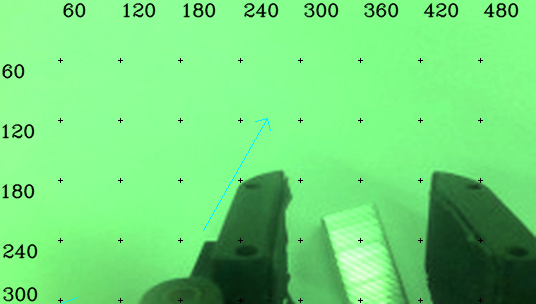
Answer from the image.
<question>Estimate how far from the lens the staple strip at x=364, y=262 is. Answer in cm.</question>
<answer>10.7cm.</answer>
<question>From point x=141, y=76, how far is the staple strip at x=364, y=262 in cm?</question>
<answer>7.3cm.</answer>
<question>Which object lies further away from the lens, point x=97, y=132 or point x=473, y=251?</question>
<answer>Point x=97, y=132.</answer>
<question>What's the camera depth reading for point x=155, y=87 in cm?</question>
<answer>13.3cm.</answer>
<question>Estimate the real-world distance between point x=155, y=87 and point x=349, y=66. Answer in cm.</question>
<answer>5.0cm.</answer>
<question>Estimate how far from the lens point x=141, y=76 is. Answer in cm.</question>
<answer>13.5cm.</answer>
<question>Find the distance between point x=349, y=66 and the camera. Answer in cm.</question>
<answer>13.2cm.</answer>
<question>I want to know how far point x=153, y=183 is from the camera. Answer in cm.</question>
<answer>12.4cm.</answer>
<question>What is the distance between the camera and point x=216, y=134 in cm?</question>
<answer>12.7cm.</answer>
